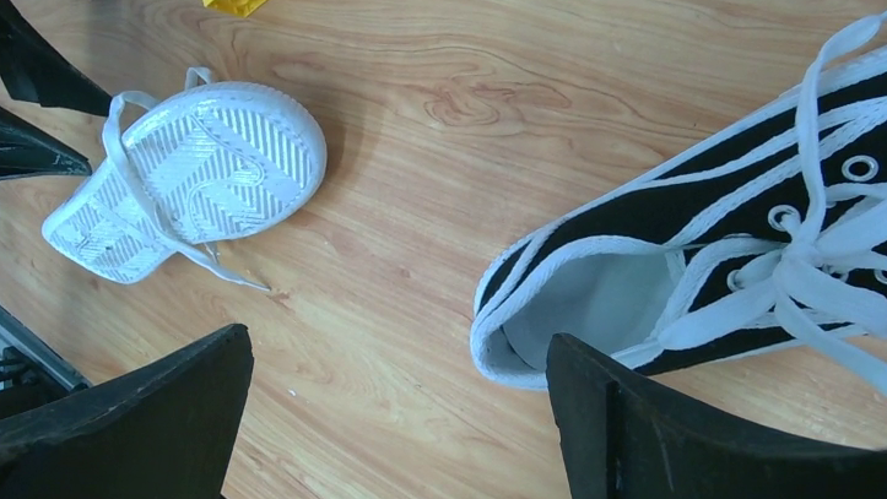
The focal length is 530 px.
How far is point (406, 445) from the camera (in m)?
0.342
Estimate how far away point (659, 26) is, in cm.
23.1
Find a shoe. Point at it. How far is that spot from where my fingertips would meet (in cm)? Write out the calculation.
Where the fingertips would meet: pixel (396, 339), depth ≈ 14.9 cm
Shoe: pixel (211, 171), depth ≈ 32.4 cm
Ahead = object depth − fingertip depth = 32.4 − 14.9 = 17.5 cm
Right of the fingertips ≈ -12.1 cm
Down from the fingertips ≈ -8.2 cm
Distance = √(ahead² + right² + down²) = √(17.5² + (-12.1)² + (-8.2)²) = 22.8 cm
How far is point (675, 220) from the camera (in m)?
0.181
